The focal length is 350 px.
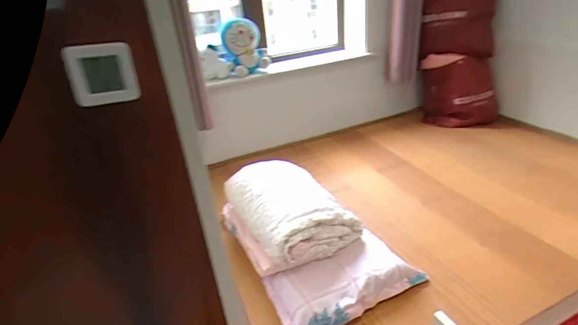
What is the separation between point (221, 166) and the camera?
1924 mm

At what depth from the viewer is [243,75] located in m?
2.342

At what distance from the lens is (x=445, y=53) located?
2588 millimetres

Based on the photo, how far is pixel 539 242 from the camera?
1.343m

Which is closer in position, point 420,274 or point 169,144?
point 169,144

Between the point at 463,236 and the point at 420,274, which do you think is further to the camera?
the point at 463,236

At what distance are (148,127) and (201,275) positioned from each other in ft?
0.661

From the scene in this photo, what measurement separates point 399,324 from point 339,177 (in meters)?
0.942

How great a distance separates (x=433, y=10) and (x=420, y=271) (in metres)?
1.963

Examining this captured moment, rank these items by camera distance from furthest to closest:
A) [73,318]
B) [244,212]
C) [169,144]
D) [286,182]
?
[286,182] → [244,212] → [73,318] → [169,144]

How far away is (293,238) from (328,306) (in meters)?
0.217

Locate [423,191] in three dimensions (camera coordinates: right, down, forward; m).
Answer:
(0.664, 0.143, 1.723)

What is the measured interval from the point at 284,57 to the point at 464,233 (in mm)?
1628

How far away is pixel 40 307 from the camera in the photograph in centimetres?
37.5

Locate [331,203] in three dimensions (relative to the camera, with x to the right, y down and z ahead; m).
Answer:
(0.163, 0.159, 1.345)

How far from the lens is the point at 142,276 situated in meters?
0.402

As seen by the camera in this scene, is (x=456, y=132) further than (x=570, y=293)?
Yes

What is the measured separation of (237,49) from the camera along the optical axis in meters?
2.497

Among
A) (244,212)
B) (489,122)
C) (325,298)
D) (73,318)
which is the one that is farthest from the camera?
(489,122)

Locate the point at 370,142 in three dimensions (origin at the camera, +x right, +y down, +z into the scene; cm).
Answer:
(52.2, -13.2, 224.4)

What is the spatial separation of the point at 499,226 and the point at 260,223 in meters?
1.009

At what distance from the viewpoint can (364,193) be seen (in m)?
1.670

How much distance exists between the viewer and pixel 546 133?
221.8 cm
